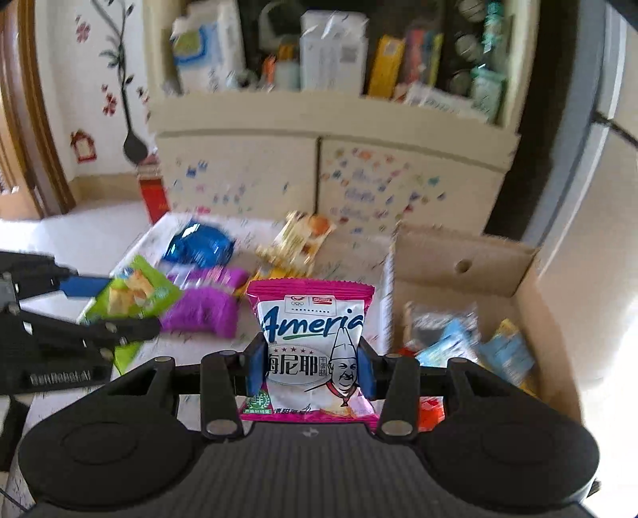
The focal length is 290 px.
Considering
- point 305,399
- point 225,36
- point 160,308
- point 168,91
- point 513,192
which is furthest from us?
point 513,192

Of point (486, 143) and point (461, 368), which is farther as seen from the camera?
point (486, 143)

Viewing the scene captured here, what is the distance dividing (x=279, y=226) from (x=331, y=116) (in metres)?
0.190

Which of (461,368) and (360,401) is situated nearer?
(461,368)

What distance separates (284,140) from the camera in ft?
1.212

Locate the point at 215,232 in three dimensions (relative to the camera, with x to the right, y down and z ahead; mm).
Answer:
(-125, -52, 376)

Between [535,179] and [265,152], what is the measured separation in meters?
0.422

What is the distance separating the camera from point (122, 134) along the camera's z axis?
886 millimetres

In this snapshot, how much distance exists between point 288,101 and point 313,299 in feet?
0.988

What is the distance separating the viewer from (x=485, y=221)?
0.393 m

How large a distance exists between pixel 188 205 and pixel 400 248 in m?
0.359

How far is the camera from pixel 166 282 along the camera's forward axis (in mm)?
193

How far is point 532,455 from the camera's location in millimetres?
38

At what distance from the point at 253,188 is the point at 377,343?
0.286 meters

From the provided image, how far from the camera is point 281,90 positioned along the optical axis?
0.331m

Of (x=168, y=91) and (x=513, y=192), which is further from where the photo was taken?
(x=513, y=192)

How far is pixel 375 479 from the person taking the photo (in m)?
0.042

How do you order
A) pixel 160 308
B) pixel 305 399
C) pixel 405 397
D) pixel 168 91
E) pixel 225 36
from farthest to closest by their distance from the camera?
pixel 168 91 → pixel 225 36 → pixel 160 308 → pixel 305 399 → pixel 405 397

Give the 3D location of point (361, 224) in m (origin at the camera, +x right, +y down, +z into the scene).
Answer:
(0.078, -0.073, 0.441)

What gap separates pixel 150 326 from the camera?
167mm

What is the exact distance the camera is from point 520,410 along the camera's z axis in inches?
2.09

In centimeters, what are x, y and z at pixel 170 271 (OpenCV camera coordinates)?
(-18.2, -0.1, 35.6)

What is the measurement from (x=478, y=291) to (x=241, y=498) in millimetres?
380
